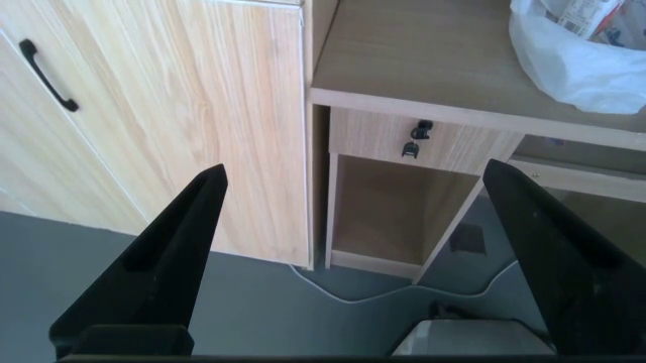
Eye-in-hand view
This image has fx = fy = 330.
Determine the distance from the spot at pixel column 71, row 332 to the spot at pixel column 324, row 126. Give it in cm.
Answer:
52.4 cm
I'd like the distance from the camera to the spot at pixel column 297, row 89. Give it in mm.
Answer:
458 mm
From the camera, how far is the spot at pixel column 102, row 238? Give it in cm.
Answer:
101.2 cm
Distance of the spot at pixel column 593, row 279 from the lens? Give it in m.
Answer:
0.080 m
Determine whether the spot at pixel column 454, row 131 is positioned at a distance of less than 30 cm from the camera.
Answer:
no
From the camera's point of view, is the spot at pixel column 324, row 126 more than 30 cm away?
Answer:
yes
